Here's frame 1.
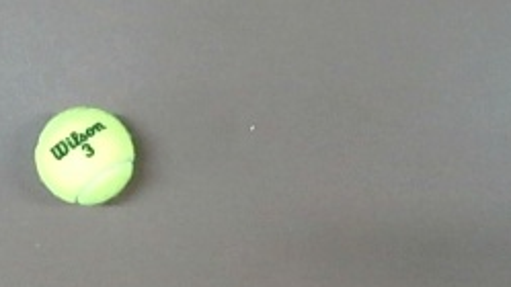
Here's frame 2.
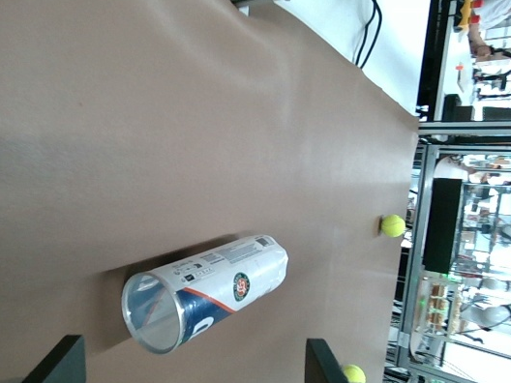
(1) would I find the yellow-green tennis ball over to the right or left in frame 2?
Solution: Right.
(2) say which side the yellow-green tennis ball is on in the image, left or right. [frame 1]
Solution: Left.
